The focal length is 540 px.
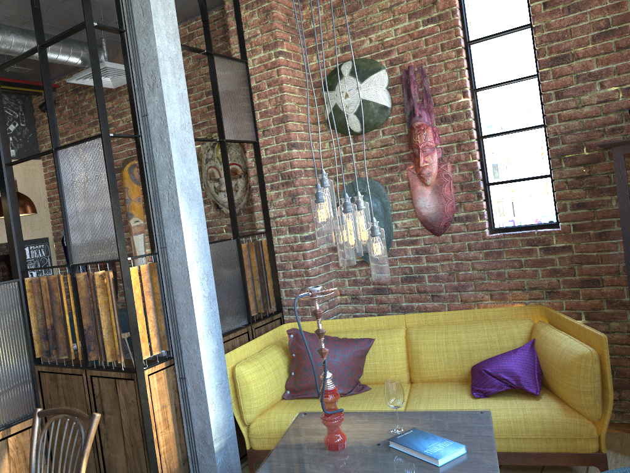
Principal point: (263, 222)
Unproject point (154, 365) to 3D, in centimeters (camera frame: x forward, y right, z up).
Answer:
(294, -59, -78)

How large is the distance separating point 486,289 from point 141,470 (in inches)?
92.8

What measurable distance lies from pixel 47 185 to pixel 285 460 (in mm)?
4792

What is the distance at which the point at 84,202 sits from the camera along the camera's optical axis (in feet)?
9.81

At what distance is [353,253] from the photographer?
2224mm

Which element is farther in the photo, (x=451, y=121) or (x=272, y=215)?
(x=272, y=215)

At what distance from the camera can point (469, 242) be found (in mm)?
3545

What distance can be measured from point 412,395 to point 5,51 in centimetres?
353

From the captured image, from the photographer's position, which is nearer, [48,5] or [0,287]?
[0,287]

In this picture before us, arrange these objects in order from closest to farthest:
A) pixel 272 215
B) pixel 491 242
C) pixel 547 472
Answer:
pixel 547 472 < pixel 491 242 < pixel 272 215

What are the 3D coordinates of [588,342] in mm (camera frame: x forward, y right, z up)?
(2728, 1637, -601)

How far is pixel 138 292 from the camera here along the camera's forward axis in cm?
293

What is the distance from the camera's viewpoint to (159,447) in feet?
9.58

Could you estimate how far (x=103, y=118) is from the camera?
9.31 feet

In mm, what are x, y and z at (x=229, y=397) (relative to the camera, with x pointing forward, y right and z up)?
(3076, -192, -992)

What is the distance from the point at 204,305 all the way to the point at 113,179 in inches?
33.1

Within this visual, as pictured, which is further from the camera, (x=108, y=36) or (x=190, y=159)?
(x=108, y=36)

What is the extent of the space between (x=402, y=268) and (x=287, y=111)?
1.37m

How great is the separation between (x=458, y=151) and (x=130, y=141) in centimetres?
313

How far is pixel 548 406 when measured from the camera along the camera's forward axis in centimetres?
273

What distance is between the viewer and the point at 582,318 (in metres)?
3.22

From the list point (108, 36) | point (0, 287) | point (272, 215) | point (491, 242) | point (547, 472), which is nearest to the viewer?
point (0, 287)

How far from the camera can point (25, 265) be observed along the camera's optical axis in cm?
341
